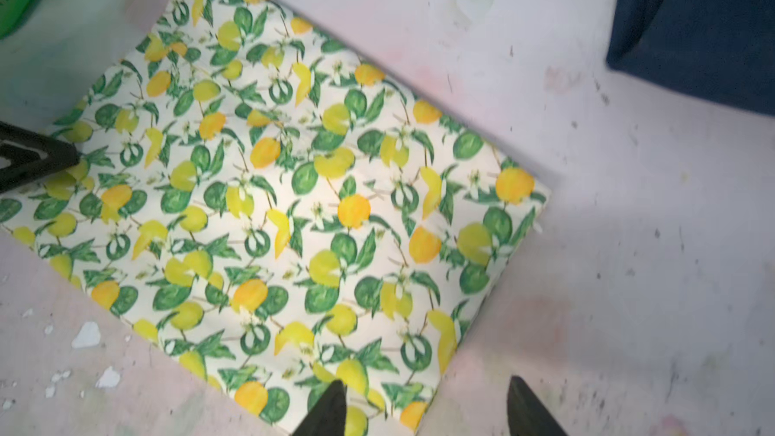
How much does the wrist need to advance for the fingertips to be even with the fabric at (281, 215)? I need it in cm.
12.1 cm
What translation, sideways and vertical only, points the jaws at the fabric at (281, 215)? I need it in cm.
9.7 cm left, 0.0 cm up
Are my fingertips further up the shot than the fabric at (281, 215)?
no
